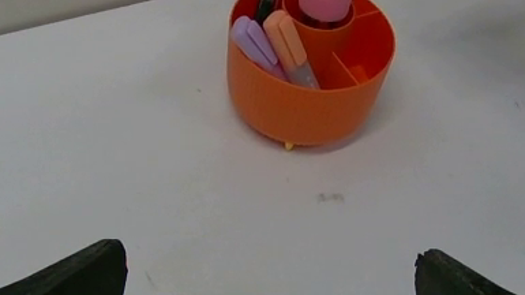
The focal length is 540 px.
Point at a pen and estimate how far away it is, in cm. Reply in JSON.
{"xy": [278, 26], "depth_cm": 41.9}
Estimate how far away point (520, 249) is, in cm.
49.2
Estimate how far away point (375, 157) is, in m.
0.53
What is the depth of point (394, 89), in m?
0.58
